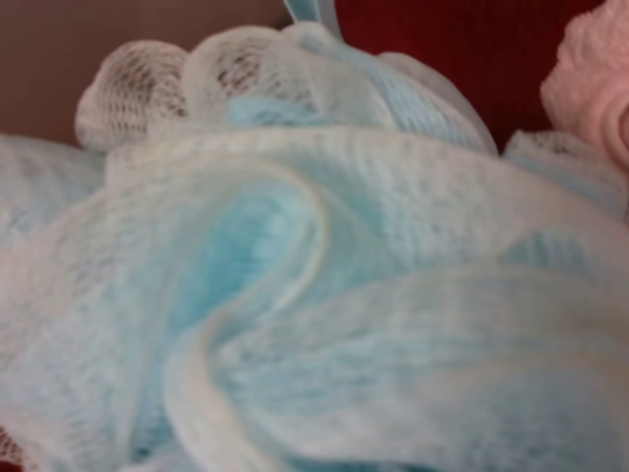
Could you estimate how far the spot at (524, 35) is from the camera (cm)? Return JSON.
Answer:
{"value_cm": 25.8}
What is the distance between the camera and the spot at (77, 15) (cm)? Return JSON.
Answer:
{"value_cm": 27.6}
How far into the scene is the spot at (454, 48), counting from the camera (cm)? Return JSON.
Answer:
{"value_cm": 26.1}
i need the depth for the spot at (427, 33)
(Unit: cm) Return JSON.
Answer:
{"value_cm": 26.3}
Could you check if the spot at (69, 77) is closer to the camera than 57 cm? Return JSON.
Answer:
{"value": true}
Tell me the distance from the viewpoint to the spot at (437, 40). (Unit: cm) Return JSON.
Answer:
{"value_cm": 26.2}
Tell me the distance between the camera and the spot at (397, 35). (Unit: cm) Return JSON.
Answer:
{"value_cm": 26.5}
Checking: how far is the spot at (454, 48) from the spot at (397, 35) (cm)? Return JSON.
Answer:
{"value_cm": 2.5}
